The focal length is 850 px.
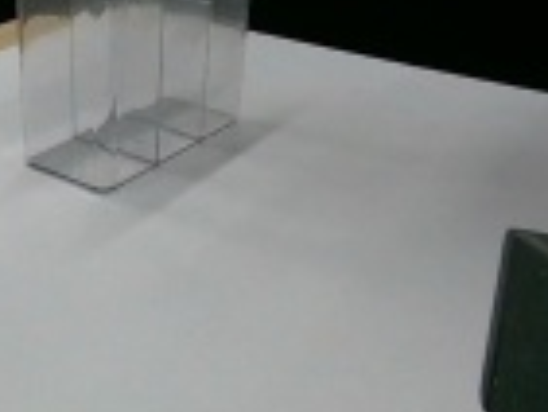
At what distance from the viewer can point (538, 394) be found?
10.2 centimetres

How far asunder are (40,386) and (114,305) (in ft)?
0.188

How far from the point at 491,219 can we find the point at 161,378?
207 millimetres

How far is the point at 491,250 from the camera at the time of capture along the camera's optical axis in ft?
1.348

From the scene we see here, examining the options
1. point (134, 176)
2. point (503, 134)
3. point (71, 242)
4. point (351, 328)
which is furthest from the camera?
point (503, 134)

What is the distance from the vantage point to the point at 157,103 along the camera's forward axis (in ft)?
1.405

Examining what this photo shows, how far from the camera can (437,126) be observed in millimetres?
538

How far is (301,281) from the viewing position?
367 mm

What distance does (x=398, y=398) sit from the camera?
0.308m

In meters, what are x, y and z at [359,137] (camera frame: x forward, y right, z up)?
(0.510, 0.047, 0.039)

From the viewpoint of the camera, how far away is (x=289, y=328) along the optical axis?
33.6cm

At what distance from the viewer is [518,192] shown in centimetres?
46.8

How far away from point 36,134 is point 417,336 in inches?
8.30

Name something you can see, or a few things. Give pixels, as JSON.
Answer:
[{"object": "clear box", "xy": [134, 60]}]

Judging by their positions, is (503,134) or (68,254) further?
(503,134)

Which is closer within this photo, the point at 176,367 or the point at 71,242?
the point at 176,367

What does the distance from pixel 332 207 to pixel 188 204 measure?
7.1cm

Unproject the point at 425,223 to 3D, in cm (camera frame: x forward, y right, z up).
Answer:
(42.5, 6.9, -0.9)
